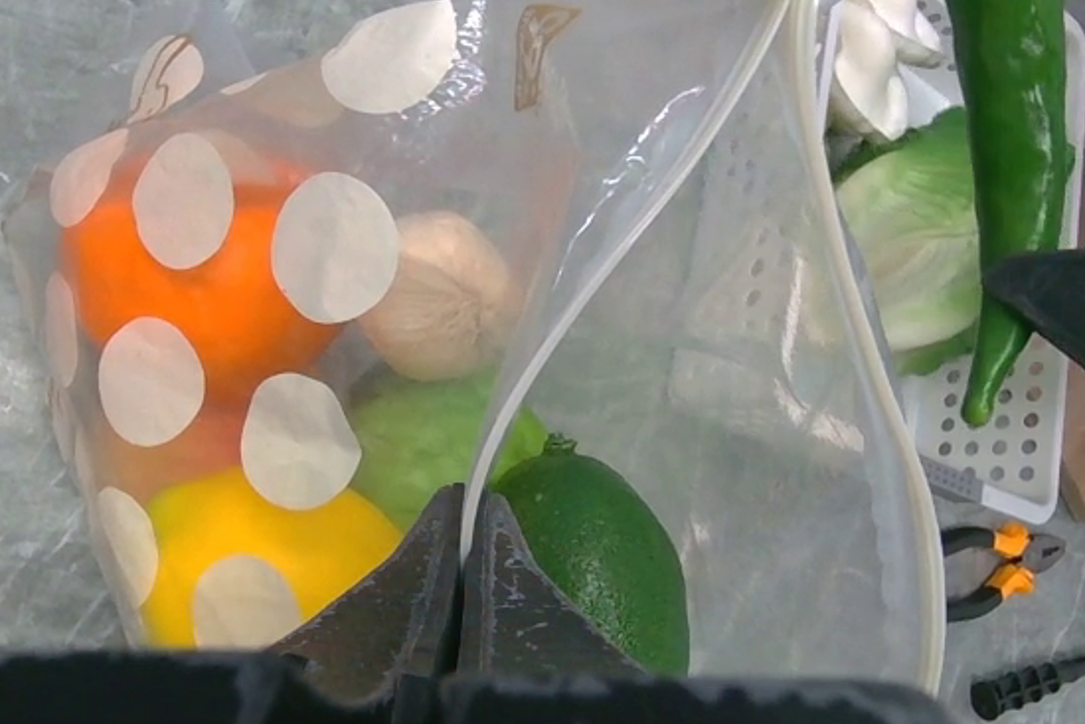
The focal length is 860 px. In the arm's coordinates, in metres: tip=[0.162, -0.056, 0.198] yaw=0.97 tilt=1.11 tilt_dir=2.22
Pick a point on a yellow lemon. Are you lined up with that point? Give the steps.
Yellow lemon: at (259, 560)
Where the gripper would land, going straight down: (221, 509)
Offset right in the image: about -0.018 m (measured in the arm's xy plane; from this camera angle, the point appears right of the landing spot)
Offset up in the image: about -0.012 m
Image right, in the arm's axes = (cos(yaw), sin(yaw)) = (cos(0.97), sin(0.97)) = (0.565, 0.825)
Image up, in the arm's axes = (-sin(yaw), cos(yaw)) = (-0.825, 0.565)
Move = offset right * image right + offset up * image up = -0.018 * (0.565, 0.825) + (-0.012) * (-0.825, 0.565) = (0.000, -0.022) m
Goal = tip + move = (0.162, -0.056) + (0.000, -0.022) = (0.162, -0.078) m
Distance to move = sqrt(0.000^2 + (-0.022)^2) = 0.022 m
Lined up (within 0.02 m)? 0.022 >= 0.02, so no
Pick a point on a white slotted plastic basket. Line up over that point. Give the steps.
White slotted plastic basket: at (999, 459)
Where the gripper would land, going straight down: (221, 509)
Offset right in the image: about 0.397 m
Offset up in the image: about 0.031 m
Image right, in the arm's axes = (cos(yaw), sin(yaw)) = (cos(0.97), sin(0.97)) = (0.565, 0.825)
Image up, in the arm's axes = (-sin(yaw), cos(yaw)) = (-0.825, 0.565)
Move = offset right * image right + offset up * image up = 0.397 * (0.565, 0.825) + 0.031 * (-0.825, 0.565) = (0.199, 0.345) m
Goal = tip + move = (0.162, -0.056) + (0.199, 0.345) = (0.361, 0.289) m
Distance to move = sqrt(0.199^2 + 0.345^2) = 0.398 m
Lined up to begin with (within 0.02 m)? 0.398 >= 0.02, so no
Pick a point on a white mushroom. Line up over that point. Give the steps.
White mushroom: at (866, 99)
Where the gripper would land, going straight down: (221, 509)
Offset right in the image: about 0.282 m
Offset up in the image: about 0.203 m
Image right, in the arm's axes = (cos(yaw), sin(yaw)) = (cos(0.97), sin(0.97)) = (0.565, 0.825)
Image up, in the arm's axes = (-sin(yaw), cos(yaw)) = (-0.825, 0.565)
Move = offset right * image right + offset up * image up = 0.282 * (0.565, 0.825) + 0.203 * (-0.825, 0.565) = (-0.008, 0.347) m
Goal = tip + move = (0.162, -0.056) + (-0.008, 0.347) = (0.154, 0.291) m
Distance to move = sqrt((-0.008)^2 + 0.347^2) = 0.347 m
Lined up to begin with (within 0.02 m)? 0.347 >= 0.02, so no
